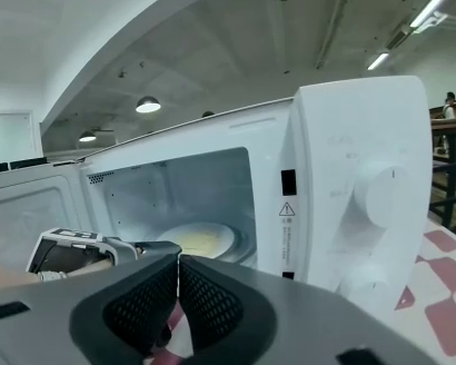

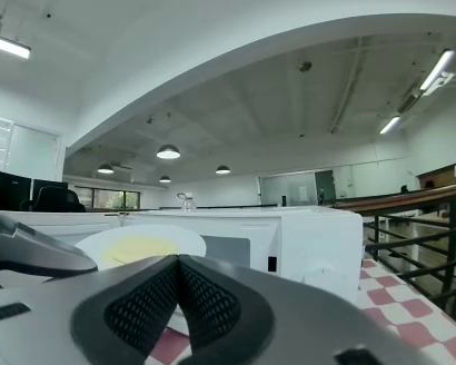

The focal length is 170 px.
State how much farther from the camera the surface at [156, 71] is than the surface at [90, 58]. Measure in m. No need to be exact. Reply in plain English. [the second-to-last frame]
The surface at [156, 71] is farther from the camera than the surface at [90, 58] by 2.12 meters.

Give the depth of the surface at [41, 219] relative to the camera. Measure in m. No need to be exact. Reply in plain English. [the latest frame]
The surface at [41, 219] sits 0.17 meters from the camera.

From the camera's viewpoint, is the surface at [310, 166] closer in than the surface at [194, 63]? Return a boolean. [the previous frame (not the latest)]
true

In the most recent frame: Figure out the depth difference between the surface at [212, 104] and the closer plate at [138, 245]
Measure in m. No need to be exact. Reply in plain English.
The front-to-back separation from the plate at [138, 245] back to the surface at [212, 104] is 3.36 meters.

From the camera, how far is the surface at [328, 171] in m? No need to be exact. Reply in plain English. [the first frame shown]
Looking through the camera, the surface at [328, 171] is about 0.11 meters away.

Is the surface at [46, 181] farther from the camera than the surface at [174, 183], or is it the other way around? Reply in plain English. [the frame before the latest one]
Ranking the surface at [46, 181] and the surface at [174, 183] by depth, the farther comes out as the surface at [174, 183].

